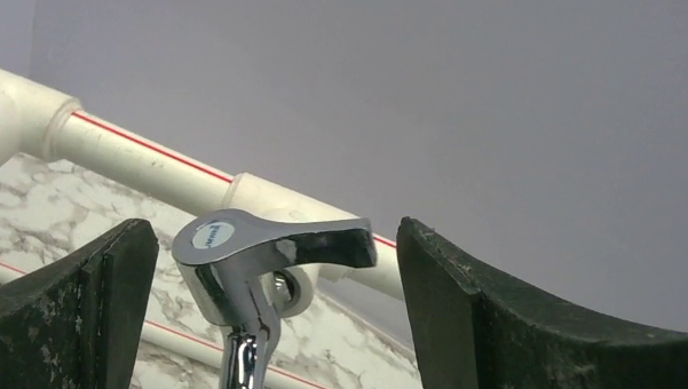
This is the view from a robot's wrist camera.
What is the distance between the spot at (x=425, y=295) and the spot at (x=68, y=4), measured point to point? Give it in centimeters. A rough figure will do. 84 centimeters
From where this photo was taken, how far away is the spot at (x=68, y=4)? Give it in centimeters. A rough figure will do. 74 centimeters
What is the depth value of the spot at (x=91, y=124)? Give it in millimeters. 222 millimeters
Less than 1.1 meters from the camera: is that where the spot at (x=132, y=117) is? Yes
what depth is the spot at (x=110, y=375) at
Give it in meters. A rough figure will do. 0.11 meters
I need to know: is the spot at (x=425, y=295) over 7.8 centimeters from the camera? Yes
